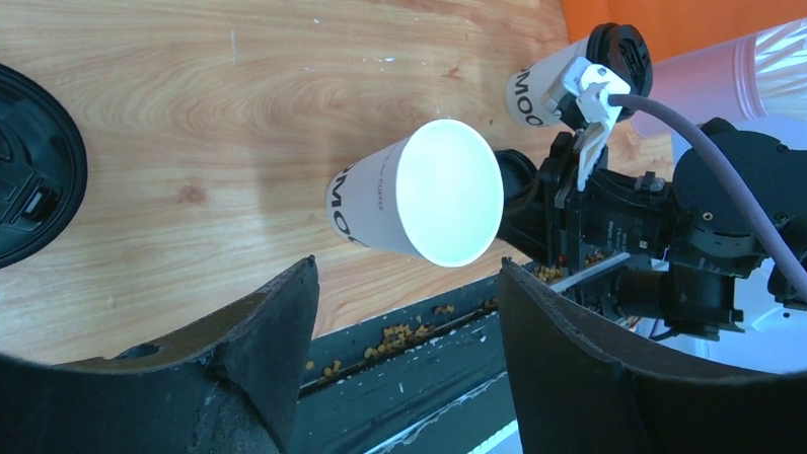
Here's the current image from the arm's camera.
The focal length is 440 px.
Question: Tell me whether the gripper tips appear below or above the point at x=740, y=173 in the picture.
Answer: The gripper tips appear below the point at x=740, y=173 in the picture.

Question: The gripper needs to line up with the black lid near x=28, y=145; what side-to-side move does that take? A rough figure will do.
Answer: 17 centimetres left.

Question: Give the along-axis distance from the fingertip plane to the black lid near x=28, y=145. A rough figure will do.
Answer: Still 6 centimetres.

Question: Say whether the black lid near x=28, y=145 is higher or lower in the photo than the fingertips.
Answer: In the photo, the black lid near x=28, y=145 appears higher than the fingertips.

